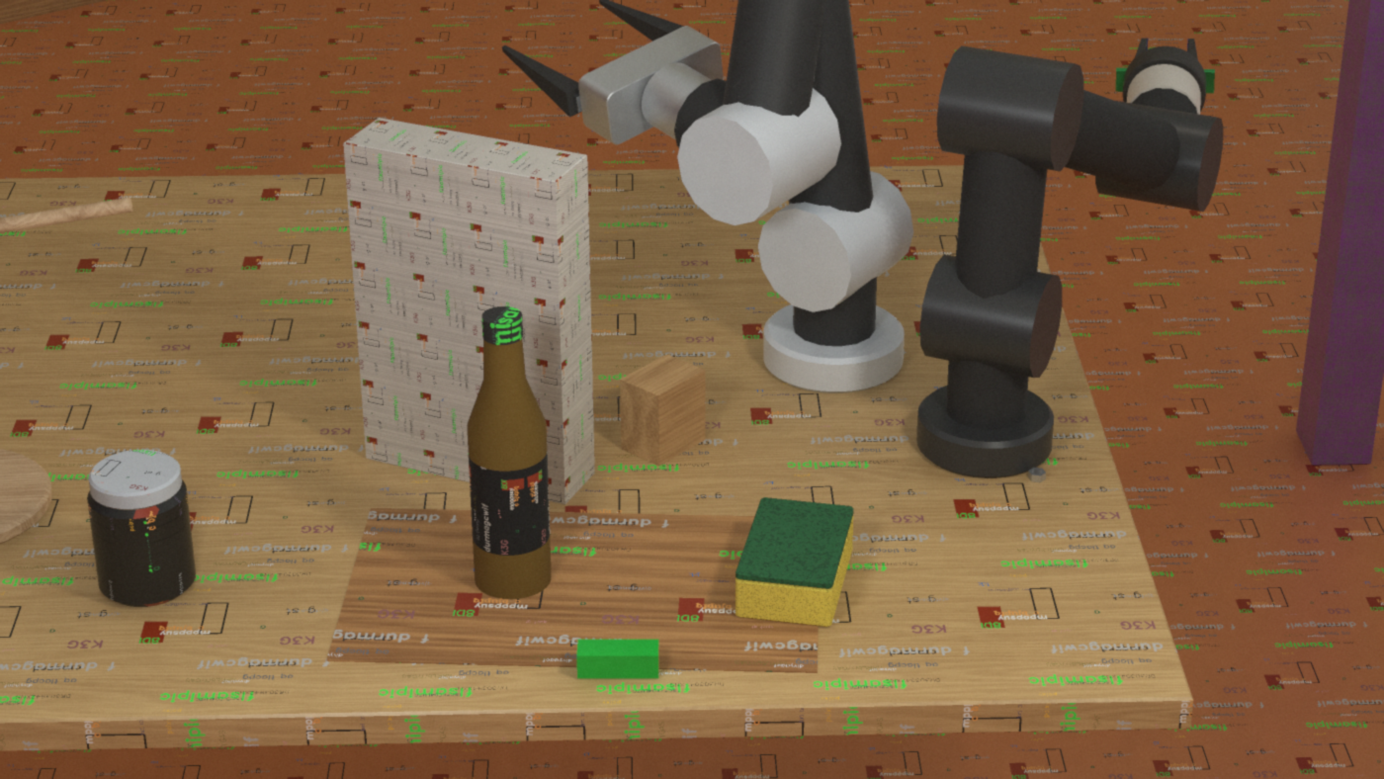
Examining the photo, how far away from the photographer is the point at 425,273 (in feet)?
6.944

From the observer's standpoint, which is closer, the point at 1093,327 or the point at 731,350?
the point at 731,350

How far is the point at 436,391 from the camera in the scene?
7.109 feet

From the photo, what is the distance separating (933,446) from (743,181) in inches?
10.73

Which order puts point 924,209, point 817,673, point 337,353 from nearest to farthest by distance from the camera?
point 817,673 < point 337,353 < point 924,209

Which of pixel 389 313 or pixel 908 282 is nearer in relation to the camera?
pixel 389 313

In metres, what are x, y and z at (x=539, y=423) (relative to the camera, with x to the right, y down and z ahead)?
(-0.115, 0.026, 1.988)

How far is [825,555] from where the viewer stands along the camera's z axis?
2.019 metres

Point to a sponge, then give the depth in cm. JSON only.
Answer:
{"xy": [794, 562], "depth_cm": 201.0}

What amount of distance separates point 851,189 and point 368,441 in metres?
0.465

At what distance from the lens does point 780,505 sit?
6.833ft

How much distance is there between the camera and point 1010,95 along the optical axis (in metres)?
2.074

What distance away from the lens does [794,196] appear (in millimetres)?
2233

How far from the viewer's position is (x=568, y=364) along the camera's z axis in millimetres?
2116

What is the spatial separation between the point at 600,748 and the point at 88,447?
91.4 cm

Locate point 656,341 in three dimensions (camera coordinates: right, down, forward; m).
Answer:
(-0.032, -0.044, 2.417)

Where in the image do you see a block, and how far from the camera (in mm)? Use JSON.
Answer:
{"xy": [662, 409], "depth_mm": 2197}

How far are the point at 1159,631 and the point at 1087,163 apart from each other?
0.432 meters

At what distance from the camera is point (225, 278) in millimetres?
2533
